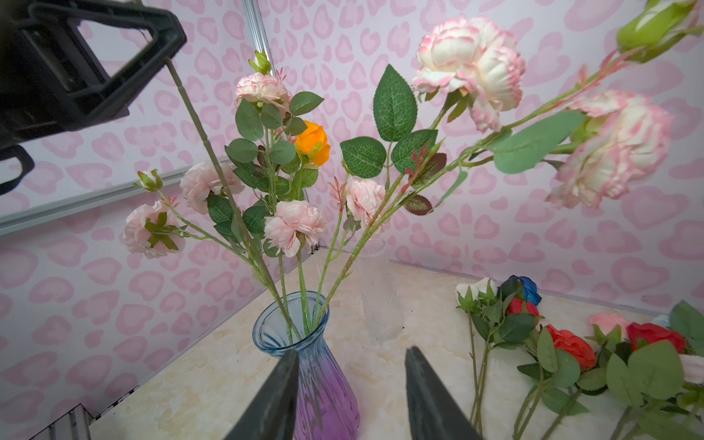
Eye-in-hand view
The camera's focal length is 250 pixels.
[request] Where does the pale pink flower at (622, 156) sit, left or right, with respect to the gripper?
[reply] right
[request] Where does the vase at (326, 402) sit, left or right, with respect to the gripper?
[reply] left
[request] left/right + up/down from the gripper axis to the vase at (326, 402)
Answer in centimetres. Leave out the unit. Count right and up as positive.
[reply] [-2.9, -27.3]
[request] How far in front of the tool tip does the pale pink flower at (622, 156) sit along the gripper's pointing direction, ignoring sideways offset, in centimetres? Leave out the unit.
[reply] 7.8
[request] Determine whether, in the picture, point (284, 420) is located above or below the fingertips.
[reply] below
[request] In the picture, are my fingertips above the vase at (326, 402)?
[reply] yes
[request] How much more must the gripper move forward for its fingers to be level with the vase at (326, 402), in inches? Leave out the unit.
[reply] 5.4
